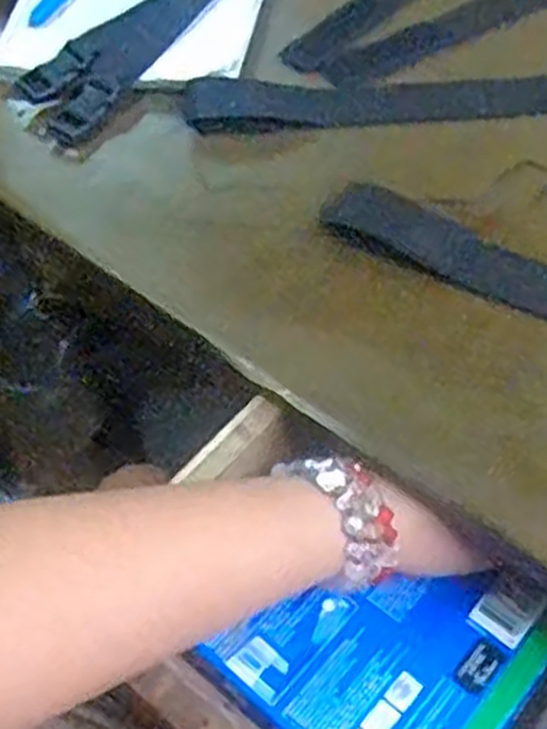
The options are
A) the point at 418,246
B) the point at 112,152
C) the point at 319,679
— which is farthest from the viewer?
the point at 112,152

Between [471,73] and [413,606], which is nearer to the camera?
[413,606]

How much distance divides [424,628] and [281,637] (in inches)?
2.54

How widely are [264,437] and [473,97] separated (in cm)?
23.1

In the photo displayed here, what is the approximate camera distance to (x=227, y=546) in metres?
0.309

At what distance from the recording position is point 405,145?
458 millimetres

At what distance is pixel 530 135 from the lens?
46.8 centimetres

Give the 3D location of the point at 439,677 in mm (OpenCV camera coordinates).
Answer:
(72, 136, 378)

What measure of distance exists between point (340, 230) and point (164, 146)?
4.36 inches

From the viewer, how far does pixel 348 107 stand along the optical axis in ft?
1.543

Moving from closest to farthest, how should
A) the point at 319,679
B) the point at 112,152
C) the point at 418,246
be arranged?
the point at 319,679 < the point at 418,246 < the point at 112,152

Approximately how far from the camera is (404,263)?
1.357ft

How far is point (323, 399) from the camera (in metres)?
0.390

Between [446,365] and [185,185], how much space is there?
16.3 cm

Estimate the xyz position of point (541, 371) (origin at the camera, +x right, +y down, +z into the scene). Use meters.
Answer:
(0.119, 0.003, 0.390)

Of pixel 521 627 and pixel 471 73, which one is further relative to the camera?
pixel 471 73

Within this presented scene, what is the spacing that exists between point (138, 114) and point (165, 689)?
0.299m

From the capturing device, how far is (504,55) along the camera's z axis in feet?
1.633

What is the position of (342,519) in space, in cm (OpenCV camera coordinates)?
(2.7, 6.1, 34.3)

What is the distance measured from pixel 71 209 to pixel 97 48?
105mm

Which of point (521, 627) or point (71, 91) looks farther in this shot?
point (71, 91)

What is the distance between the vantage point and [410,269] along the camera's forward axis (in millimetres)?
413

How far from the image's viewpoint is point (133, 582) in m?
0.282
